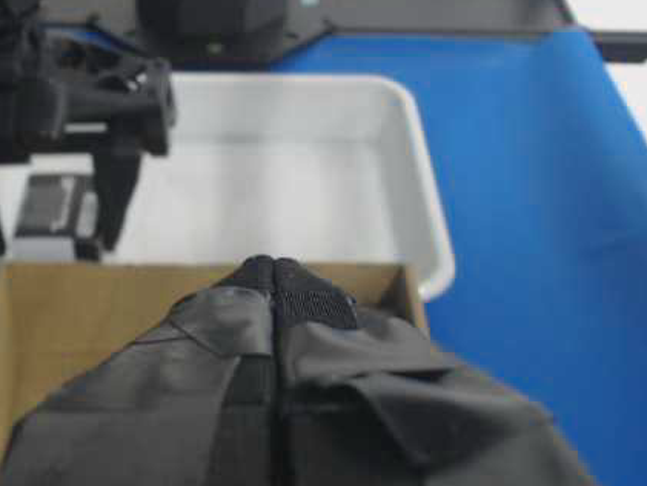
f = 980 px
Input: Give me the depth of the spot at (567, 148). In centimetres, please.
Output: 73.0 centimetres
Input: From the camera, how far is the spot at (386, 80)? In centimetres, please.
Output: 71.1 centimetres
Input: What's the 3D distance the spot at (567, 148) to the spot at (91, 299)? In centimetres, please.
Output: 38.1 centimetres
